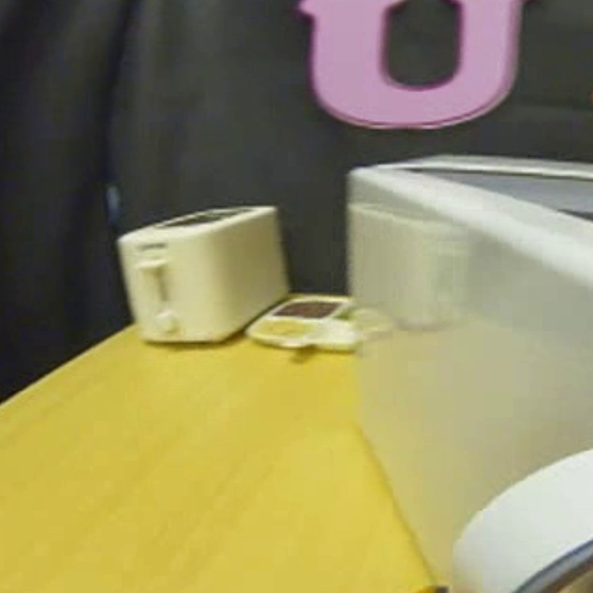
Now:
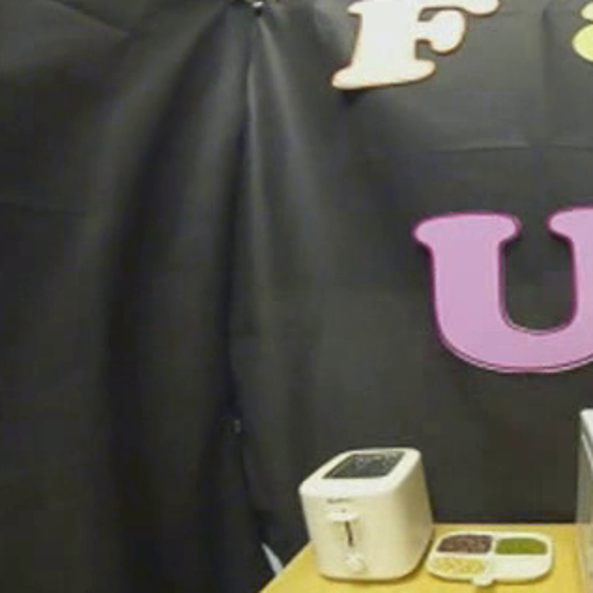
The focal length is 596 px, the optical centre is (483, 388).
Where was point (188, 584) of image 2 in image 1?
[40, 349]
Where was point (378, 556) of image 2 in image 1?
[191, 312]
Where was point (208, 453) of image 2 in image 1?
[63, 209]
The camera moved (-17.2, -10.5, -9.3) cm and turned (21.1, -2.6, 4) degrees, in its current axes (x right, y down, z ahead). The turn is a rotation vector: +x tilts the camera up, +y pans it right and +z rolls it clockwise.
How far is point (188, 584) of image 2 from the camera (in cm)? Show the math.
Match in image 1: (40, 349)
Lens distortion: too large to triangulate
Depth by eye: about 83.5 cm
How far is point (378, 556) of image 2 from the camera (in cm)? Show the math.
Match in image 1: (191, 312)
Lens distortion: too large to triangulate
Depth by eye: about 72.1 cm
